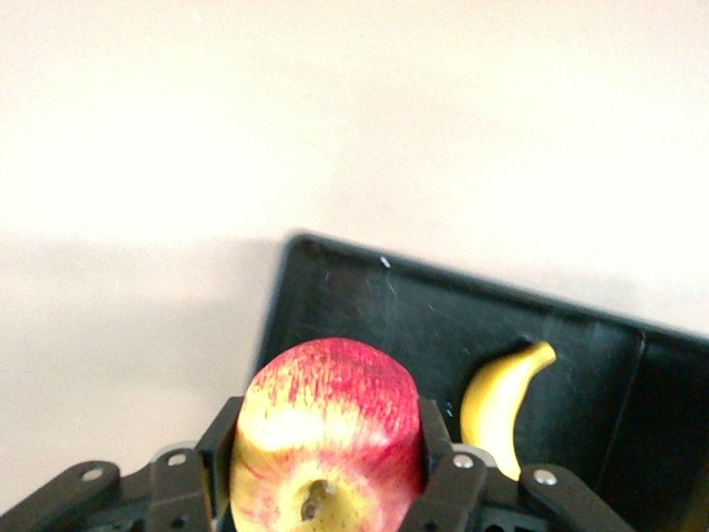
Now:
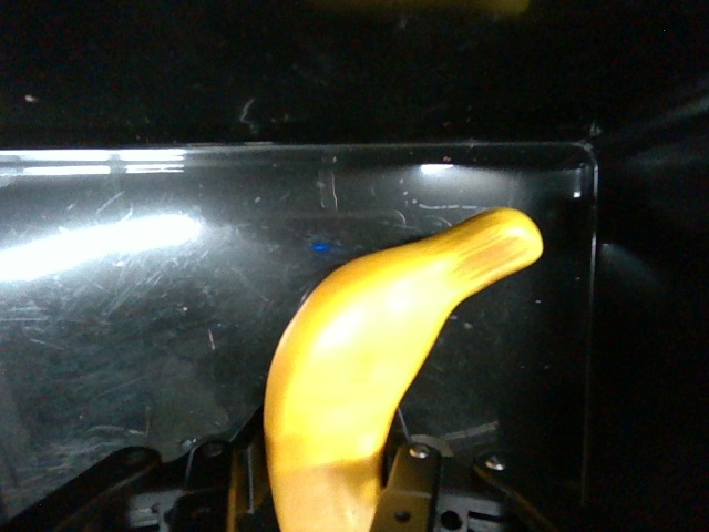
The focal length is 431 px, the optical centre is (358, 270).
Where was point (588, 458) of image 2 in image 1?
[605, 463]
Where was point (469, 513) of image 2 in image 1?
on the gripper
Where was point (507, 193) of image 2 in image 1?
[605, 345]
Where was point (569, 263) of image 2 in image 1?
[621, 380]
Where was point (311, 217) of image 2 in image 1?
[527, 333]
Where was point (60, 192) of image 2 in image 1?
[435, 294]
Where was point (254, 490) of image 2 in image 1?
on the gripper
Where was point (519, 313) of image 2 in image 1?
[595, 394]
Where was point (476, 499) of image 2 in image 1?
on the gripper
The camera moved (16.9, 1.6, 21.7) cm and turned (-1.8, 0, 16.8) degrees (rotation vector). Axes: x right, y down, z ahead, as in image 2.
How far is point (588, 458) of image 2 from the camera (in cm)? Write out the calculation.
Same point in image 1: (605, 463)
Lens distortion: small
With the camera's turn undone = (605, 463) rotated by (1.8, 0, -16.8) degrees = (645, 369)
Parallax in y = 369 - 458 = -89 px
Pixels from centre = 369 - 270 = 99 px
Depth = (focal length * move down - pixels from centre * move ahead) / parallax = (431 * 1.6 - 99 * 21.7) / (-89) = (689.6 - 2148.3) / (-89) = -1458.7 / (-89) = 16.4 cm
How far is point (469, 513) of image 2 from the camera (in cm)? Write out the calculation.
Same point in image 1: it moves with the camera, so can't triangulate
Estimated depth ≈ 10.5 cm
